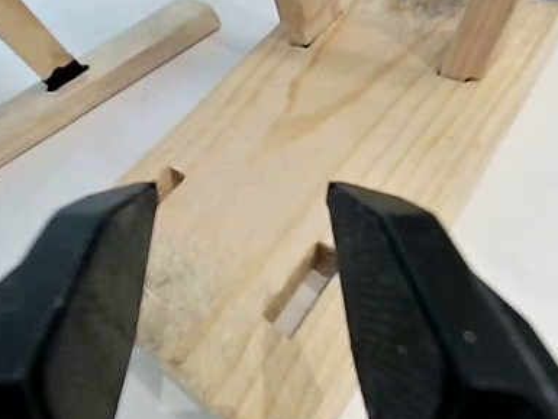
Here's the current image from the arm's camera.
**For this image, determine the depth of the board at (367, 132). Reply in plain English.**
Looking through the camera, the board at (367, 132) is about 7.7 in away.

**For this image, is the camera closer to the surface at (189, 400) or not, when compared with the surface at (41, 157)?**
yes

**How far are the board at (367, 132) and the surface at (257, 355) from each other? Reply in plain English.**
In the real scene, the board at (367, 132) and the surface at (257, 355) are separated by 4.1 in, point to point.

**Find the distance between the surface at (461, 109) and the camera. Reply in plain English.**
The camera is separated from the surface at (461, 109) by 7.6 in.

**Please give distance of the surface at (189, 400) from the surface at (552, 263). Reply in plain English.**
A string stretched from the surface at (189, 400) to the surface at (552, 263) would measure 5.6 in.

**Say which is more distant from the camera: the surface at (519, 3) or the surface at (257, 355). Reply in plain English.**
Seen from the camera, of the surface at (519, 3) and the surface at (257, 355) the further one is the surface at (519, 3).

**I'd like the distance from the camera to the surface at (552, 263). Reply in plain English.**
Seen from the camera, the surface at (552, 263) lies at a depth of 6.9 in.

